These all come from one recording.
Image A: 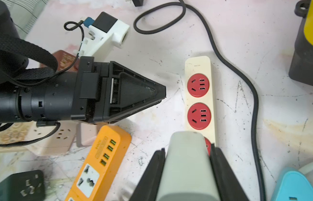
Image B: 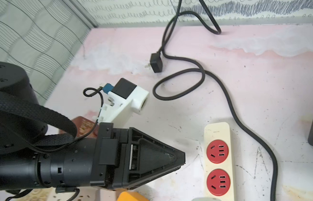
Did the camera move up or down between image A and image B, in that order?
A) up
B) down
A) up
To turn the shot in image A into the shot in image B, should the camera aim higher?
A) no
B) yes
B) yes
